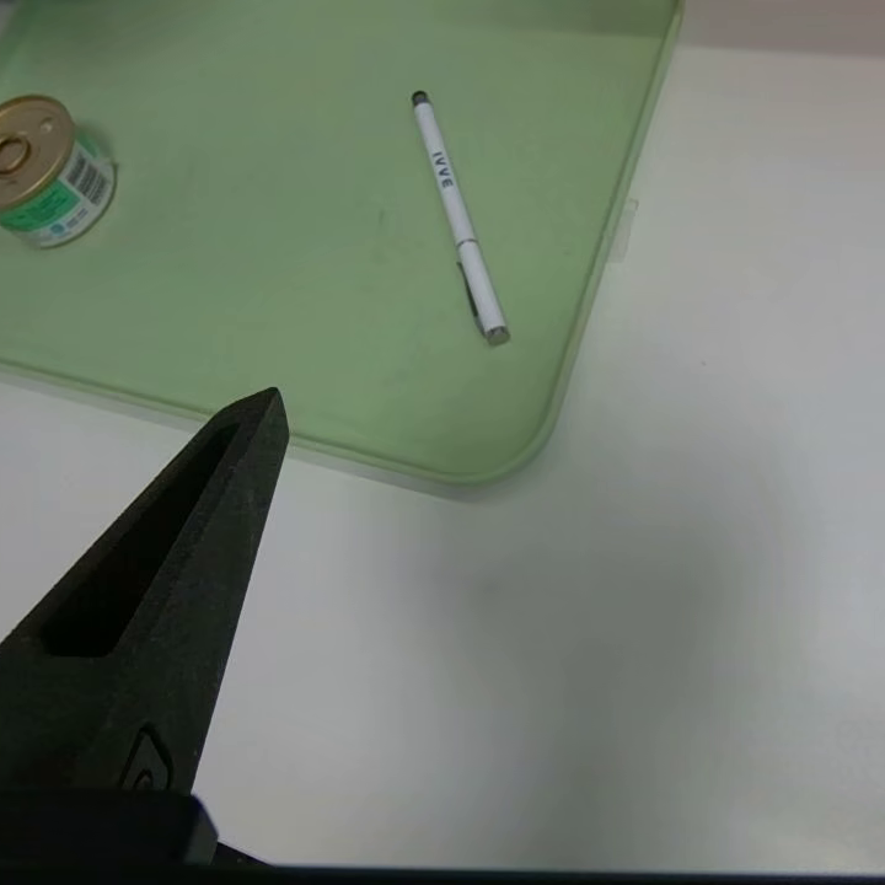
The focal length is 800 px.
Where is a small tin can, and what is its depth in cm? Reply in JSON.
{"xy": [28, 167], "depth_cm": 36.8}
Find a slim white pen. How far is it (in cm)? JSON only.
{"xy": [471, 262], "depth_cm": 32.6}
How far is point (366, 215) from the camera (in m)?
0.36
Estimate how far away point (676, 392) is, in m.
0.30
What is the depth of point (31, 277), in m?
0.39
